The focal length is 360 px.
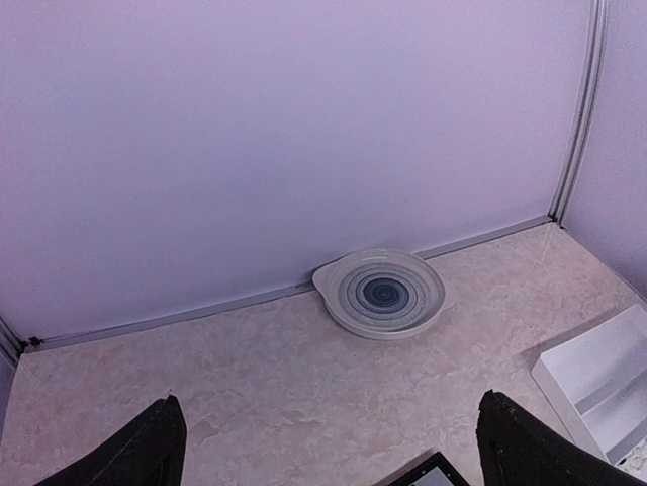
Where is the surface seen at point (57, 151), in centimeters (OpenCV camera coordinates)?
(-33.8, -11.7, 35.3)

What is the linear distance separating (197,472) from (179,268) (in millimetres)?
295

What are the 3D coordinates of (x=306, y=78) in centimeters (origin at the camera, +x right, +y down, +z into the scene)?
(-2.2, -20.8, 41.9)

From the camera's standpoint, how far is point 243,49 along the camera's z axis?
373 mm

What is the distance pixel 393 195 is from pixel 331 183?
11.5cm

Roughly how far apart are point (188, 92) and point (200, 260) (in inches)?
9.74

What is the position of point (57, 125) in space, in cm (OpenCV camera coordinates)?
(-32.8, -14.5, 33.6)

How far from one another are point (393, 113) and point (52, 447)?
66.7 cm

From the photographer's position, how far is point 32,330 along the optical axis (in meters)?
0.472

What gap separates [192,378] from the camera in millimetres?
431

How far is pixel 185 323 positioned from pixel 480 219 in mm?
575

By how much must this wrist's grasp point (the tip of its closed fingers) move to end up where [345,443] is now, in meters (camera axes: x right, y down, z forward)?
(0.022, 0.173, 0.264)

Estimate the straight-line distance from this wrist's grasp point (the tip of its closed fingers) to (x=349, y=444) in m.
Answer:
0.316

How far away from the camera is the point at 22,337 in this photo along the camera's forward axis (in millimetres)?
472

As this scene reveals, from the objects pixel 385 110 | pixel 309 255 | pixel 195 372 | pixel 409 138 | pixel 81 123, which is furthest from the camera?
pixel 309 255

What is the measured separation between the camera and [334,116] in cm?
46.0

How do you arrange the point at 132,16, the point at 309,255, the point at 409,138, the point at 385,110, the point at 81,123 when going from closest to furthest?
the point at 132,16 → the point at 81,123 → the point at 385,110 → the point at 409,138 → the point at 309,255

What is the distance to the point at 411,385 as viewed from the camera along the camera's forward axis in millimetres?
416

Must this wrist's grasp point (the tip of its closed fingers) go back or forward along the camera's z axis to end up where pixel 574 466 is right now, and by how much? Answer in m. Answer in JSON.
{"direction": "back", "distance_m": 0.044}

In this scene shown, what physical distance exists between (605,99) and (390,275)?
59.4 cm

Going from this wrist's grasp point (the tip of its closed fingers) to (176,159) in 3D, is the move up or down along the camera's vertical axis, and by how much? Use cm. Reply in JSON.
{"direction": "up", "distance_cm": 15.8}

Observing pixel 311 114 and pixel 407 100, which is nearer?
pixel 311 114

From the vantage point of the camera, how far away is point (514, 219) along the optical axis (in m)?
0.712

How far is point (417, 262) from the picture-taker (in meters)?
0.578

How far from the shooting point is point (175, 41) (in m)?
0.339

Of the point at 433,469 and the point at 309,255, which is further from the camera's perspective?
the point at 309,255

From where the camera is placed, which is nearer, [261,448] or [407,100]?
[261,448]
